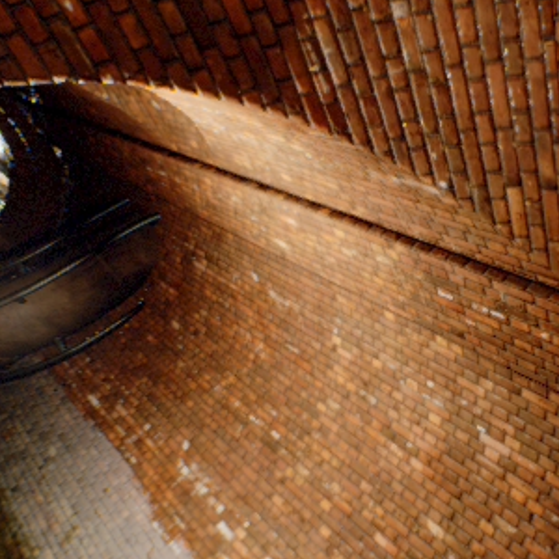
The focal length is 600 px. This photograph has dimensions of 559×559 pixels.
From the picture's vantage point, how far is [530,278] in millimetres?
3237

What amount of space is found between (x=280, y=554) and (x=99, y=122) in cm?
613

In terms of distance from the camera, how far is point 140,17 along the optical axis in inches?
116

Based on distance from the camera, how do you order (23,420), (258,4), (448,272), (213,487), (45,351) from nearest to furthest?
(258,4), (448,272), (213,487), (23,420), (45,351)

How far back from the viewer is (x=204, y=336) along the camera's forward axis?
806 cm

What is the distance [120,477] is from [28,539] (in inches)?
43.9

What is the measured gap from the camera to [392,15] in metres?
2.65

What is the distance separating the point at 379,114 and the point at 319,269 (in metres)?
2.61

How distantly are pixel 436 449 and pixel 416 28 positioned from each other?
3.40 meters

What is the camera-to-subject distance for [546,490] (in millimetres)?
3894

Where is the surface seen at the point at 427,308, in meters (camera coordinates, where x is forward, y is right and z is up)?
(4.25, 1.10, -0.22)

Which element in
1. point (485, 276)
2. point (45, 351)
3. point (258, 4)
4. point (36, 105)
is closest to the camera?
point (258, 4)

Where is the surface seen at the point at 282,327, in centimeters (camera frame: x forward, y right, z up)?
(670, 8, -55)

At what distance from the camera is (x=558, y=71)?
2.35 meters

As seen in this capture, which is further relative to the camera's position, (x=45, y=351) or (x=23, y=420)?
(x=45, y=351)

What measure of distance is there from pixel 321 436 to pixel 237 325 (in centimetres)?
205

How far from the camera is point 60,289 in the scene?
355 inches

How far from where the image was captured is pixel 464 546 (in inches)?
173

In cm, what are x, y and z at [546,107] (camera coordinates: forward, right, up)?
(248, 117, 75)

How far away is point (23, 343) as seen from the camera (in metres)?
9.21

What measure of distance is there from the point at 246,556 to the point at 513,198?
4.42 metres

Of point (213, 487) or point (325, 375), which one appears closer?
point (325, 375)

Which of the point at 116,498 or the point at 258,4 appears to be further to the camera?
the point at 116,498
